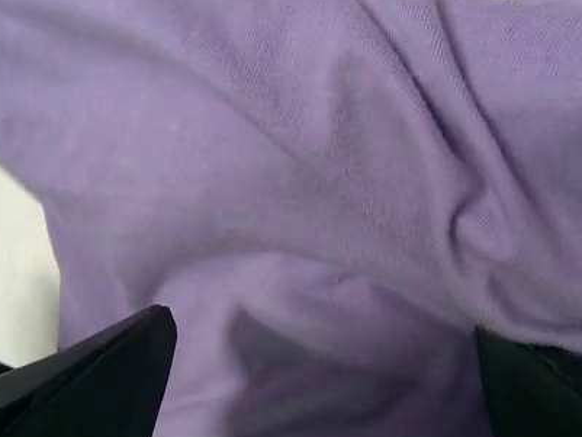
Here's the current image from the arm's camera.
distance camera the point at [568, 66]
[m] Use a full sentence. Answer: The distance from the camera to the point at [568, 66] is 0.099 m.
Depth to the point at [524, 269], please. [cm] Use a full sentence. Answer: From the viewpoint of this photo, the point at [524, 269] is 10.2 cm away.
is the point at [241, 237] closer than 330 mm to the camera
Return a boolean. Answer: True
